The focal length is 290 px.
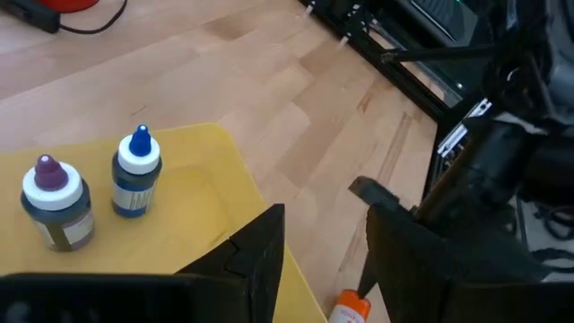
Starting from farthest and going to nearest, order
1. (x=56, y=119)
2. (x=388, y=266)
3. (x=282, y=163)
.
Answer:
(x=282, y=163)
(x=56, y=119)
(x=388, y=266)

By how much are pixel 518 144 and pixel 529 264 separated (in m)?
0.10

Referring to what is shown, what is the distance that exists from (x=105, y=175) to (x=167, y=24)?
10.40 inches

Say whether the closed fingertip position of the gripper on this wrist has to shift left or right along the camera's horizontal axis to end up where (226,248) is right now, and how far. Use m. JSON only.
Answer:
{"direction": "left", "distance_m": 0.025}

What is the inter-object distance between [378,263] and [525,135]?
0.24 m

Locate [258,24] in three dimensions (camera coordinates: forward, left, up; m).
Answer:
(0.545, 0.059, 0.264)

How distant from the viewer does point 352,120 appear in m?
0.54

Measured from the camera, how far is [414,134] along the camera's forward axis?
0.63 m

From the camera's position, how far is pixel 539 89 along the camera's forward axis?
0.760 feet

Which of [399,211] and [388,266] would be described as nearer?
[388,266]

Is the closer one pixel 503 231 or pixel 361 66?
pixel 503 231

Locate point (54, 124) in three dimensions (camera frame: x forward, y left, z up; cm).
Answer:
(28.0, 23.0, 4.0)

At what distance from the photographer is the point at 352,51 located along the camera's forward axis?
682 mm

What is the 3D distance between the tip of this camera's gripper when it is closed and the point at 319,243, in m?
0.27

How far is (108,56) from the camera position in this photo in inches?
13.75

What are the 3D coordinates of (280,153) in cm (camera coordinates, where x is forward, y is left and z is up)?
(40.5, 1.3, 1.5)

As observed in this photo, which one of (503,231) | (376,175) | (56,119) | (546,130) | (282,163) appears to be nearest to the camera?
(503,231)

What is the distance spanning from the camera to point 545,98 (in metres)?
0.23

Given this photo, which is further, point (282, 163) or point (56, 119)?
point (282, 163)

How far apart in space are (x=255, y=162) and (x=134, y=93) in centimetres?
16.4

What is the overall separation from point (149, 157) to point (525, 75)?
1.014 feet

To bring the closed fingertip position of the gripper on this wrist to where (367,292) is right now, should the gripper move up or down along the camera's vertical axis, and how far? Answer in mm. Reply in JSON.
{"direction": "down", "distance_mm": 103}

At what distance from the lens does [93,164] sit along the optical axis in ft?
0.89

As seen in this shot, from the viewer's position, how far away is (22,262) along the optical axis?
8.61 inches

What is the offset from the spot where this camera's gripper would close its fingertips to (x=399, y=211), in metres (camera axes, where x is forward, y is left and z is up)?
(0.148, -0.087, -0.022)

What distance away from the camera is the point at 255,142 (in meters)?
0.39

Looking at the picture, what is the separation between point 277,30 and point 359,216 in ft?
1.28
